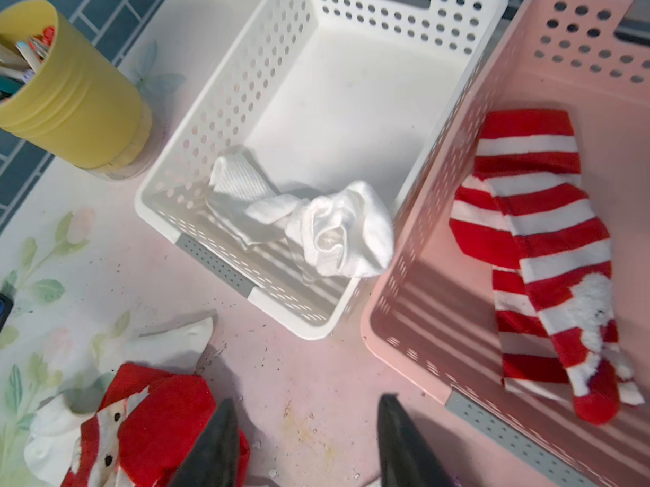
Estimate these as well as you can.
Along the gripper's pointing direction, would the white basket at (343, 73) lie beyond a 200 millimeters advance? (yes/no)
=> Yes
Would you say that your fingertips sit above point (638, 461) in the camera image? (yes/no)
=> Yes.
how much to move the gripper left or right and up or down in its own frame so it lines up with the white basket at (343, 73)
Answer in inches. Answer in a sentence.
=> In the tool frame, pointing the fingers straight at the white basket at (343, 73) calls for a shift of 1.9 inches to the right and 1.3 inches up.
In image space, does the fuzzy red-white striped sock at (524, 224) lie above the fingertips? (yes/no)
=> Yes.
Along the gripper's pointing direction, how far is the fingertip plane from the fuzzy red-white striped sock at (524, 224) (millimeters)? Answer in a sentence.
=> The forward offset of the fuzzy red-white striped sock at (524, 224) from the gripper's fingertips along the gripper's axis is 162 millimeters.
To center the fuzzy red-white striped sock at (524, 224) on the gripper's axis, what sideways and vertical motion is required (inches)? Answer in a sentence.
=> The alignment correction needed for the fuzzy red-white striped sock at (524, 224) in the tool frame is 6.3 inches to the right and 1.5 inches down.
